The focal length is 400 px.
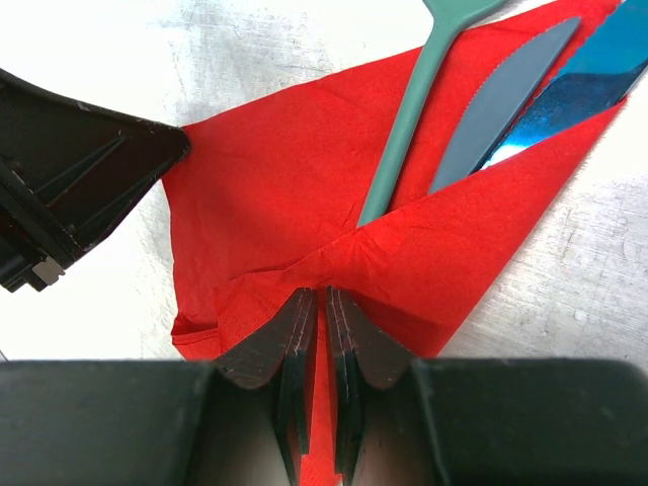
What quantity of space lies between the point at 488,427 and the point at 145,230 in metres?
0.24

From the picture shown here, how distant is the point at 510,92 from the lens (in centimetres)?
11.5

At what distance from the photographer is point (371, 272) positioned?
14.0 cm

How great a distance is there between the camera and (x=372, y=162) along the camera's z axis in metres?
0.14

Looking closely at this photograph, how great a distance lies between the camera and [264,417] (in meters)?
0.05

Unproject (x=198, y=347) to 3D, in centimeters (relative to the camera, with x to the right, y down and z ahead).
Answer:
(-6.1, 5.3, 19.8)

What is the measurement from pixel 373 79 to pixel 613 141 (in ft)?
0.25

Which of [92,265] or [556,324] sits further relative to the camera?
[92,265]

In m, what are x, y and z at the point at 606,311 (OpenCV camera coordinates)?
(0.078, 0.019, 0.108)

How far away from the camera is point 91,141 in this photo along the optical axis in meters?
0.16

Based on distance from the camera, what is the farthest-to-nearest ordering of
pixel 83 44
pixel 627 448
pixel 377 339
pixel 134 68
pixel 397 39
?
pixel 83 44, pixel 134 68, pixel 397 39, pixel 377 339, pixel 627 448

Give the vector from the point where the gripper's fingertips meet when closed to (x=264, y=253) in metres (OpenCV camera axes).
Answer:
(-0.022, -0.013, 0.026)

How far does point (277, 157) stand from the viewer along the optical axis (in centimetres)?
16.8

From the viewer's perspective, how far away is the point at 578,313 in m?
0.11

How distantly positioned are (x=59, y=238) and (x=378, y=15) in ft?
0.47

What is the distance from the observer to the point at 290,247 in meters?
0.17

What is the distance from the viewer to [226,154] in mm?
187

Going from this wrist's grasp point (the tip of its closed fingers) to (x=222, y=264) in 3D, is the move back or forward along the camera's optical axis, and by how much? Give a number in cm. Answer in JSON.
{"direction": "forward", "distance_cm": 4.2}

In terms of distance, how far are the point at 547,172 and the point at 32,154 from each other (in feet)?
0.57

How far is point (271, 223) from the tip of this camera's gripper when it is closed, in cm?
4.0

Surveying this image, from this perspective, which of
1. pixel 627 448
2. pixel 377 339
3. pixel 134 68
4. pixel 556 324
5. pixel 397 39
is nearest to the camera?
pixel 627 448

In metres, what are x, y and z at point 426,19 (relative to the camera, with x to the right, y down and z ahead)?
(0.035, -0.074, 0.131)

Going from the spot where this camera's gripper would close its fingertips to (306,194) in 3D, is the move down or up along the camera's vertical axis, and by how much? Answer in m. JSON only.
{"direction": "up", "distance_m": 0.038}

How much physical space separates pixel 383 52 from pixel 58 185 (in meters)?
0.13

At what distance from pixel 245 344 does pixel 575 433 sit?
0.07 m

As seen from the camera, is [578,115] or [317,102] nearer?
[578,115]

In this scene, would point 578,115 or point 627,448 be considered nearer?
point 627,448
